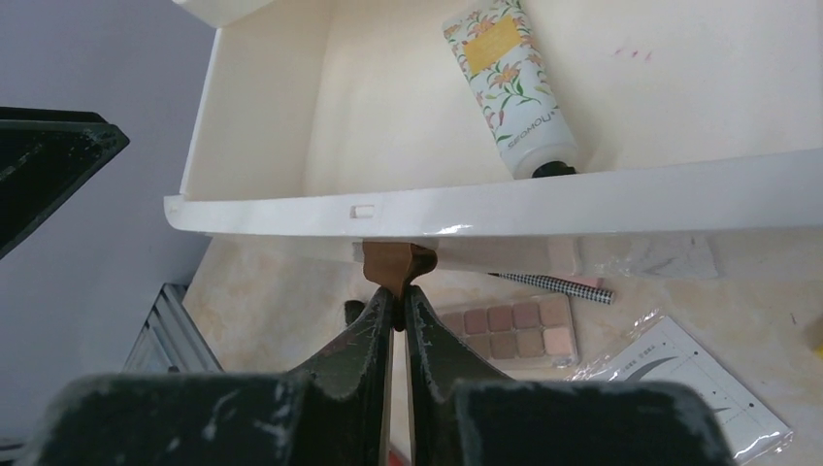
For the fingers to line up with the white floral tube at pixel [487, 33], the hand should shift 3.7 centimeters to the right.
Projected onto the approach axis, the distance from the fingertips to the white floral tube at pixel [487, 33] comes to 10.3 centimeters.
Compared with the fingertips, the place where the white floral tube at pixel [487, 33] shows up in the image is higher.
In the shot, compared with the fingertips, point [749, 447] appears lower.
